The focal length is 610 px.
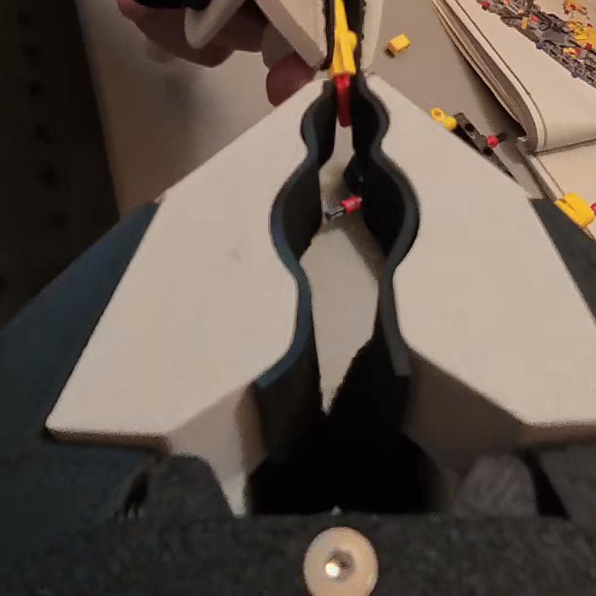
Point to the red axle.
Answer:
[341, 101]

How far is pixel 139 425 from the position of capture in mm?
71

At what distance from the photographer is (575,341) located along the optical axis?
0.243 ft

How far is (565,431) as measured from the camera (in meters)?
0.07

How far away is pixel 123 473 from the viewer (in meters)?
0.07

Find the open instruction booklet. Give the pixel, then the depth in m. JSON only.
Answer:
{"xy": [569, 19], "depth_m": 0.384}

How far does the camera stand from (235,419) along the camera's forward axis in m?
0.07

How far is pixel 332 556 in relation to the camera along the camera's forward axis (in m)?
0.06
